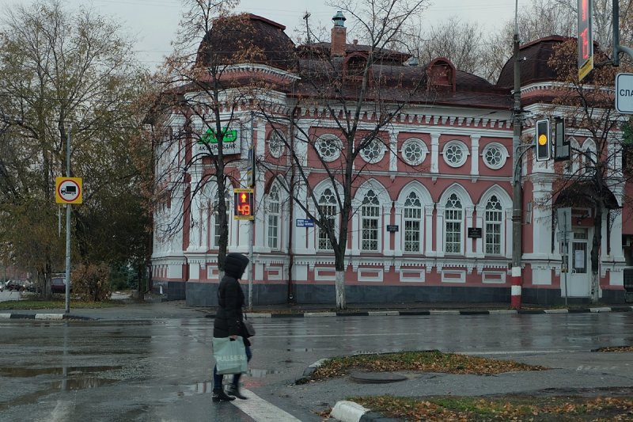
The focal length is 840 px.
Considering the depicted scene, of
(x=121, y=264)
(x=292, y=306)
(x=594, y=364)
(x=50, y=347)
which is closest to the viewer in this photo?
(x=594, y=364)

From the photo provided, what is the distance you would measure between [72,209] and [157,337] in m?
22.7

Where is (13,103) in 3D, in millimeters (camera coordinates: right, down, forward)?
(-13889, -4938, 38438)

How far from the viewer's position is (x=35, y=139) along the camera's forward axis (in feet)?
129

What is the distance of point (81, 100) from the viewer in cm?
3922

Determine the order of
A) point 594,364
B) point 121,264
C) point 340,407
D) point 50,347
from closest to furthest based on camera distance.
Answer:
point 340,407 → point 594,364 → point 50,347 → point 121,264

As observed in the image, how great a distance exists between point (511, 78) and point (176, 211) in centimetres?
1722

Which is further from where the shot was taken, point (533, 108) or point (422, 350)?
point (533, 108)

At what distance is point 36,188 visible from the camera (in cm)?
3922

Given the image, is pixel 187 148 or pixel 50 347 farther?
pixel 187 148

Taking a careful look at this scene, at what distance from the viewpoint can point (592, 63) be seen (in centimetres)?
1159

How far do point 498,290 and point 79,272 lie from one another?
18.5 m

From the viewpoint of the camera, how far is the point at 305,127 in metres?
36.2

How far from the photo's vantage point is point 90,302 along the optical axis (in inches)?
1368

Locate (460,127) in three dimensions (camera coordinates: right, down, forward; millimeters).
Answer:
(6488, -3789, 37844)

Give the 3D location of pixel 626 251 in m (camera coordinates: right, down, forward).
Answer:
(15.08, 1.96, 40.78)

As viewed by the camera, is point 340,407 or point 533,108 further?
point 533,108

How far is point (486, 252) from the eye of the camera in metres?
38.2

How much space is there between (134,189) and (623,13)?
2421 cm

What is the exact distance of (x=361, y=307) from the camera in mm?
33062

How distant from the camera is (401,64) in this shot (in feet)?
140

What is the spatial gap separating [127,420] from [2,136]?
32209 mm

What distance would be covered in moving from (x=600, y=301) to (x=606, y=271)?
1449mm
